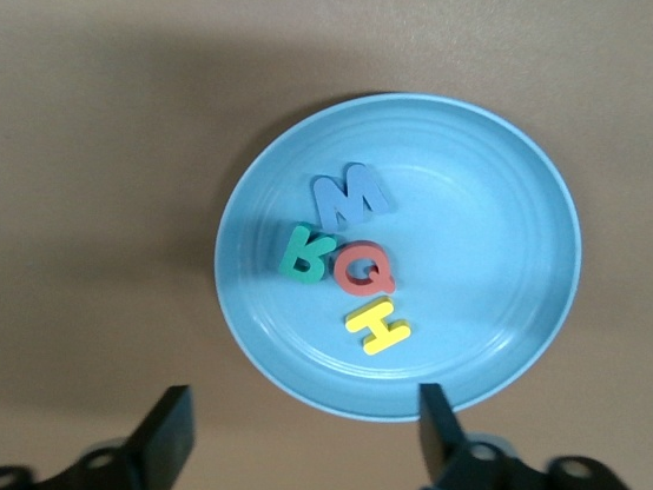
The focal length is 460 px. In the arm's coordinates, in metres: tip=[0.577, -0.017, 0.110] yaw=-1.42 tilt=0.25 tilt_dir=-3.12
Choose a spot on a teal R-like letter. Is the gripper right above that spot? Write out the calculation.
Teal R-like letter: pixel (303, 264)
Spot straight below the gripper: (321, 269)
Offset right in the image ≈ -0.011 m
Offset up in the image ≈ 0.001 m
Image right, in the arm's axes = (cos(yaw), sin(yaw)) = (cos(-1.42), sin(-1.42)) = (0.150, -0.989)
Image up, in the arm's axes = (-sin(yaw), cos(yaw)) = (0.989, 0.150)
Move = offset right * image right + offset up * image up = -0.011 * (0.150, -0.989) + 0.001 * (0.989, 0.150) = (-0.001, 0.011) m
Target = tip + move = (0.577, -0.017) + (-0.001, 0.011) = (0.576, -0.006) m
Distance to move = sqrt((-0.001)^2 + 0.011^2) = 0.011 m
Lined up (within 0.02 m)? 0.011 < 0.02, so yes
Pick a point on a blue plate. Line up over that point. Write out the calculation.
Blue plate: pixel (479, 231)
Spot straight below the gripper: (321, 269)
Offset right in the image ≈ 0.089 m
Offset up in the image ≈ 0.021 m
Image right, in the arm's axes = (cos(yaw), sin(yaw)) = (cos(-1.42), sin(-1.42)) = (0.150, -0.989)
Image up, in the arm's axes = (-sin(yaw), cos(yaw)) = (0.989, 0.150)
Move = offset right * image right + offset up * image up = 0.089 * (0.150, -0.989) + 0.021 * (0.989, 0.150) = (0.034, -0.085) m
Target = tip + move = (0.577, -0.017) + (0.034, -0.085) = (0.611, -0.102) m
Distance to move = sqrt(0.034^2 + (-0.085)^2) = 0.092 m
Already lined up (within 0.02 m)? 0.092 >= 0.02, so no
